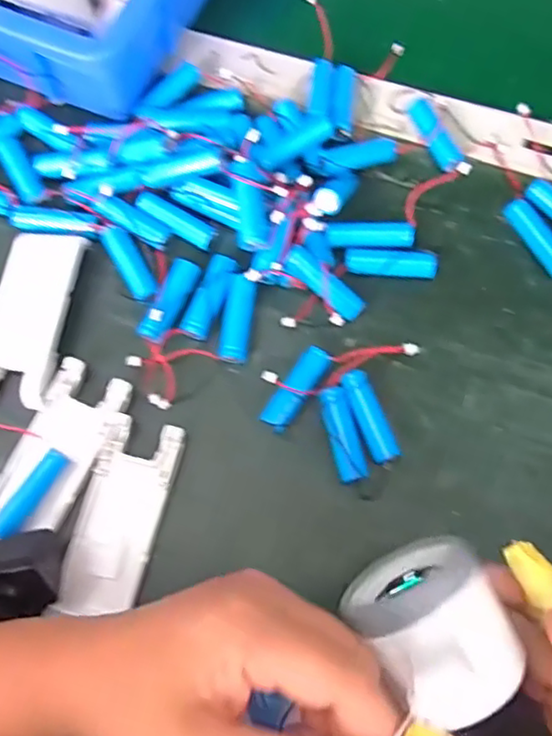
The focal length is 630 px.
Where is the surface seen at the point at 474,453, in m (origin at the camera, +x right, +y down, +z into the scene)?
(0.106, 0.045, 0.339)

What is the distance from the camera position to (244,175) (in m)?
0.357

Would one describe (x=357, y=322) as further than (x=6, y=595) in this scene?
Yes

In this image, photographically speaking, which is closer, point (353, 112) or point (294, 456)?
point (294, 456)

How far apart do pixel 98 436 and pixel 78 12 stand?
26.2cm

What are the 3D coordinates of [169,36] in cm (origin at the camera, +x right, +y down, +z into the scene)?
(-6.7, -20.9, 39.5)

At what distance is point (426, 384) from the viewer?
13.95 inches

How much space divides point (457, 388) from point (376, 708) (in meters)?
0.186

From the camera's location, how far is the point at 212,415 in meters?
0.355

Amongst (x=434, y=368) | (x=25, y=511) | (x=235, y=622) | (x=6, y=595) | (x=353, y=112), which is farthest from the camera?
(x=353, y=112)

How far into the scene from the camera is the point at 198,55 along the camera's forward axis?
425 millimetres

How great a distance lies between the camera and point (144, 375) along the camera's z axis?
348 mm

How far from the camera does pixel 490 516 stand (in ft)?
1.087

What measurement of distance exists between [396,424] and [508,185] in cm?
17.2

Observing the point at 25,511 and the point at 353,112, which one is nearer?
the point at 25,511

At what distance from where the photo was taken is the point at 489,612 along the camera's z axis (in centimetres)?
25.1

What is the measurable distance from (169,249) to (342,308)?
11.1cm

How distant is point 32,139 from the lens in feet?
1.305

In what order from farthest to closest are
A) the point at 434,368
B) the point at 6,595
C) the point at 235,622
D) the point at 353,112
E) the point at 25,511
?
the point at 353,112 → the point at 434,368 → the point at 25,511 → the point at 6,595 → the point at 235,622

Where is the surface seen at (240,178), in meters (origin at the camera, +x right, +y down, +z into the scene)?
(-0.019, -0.105, 0.350)

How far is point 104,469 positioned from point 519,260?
0.266m

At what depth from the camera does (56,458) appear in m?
0.332

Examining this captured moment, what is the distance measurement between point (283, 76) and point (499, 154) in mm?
150
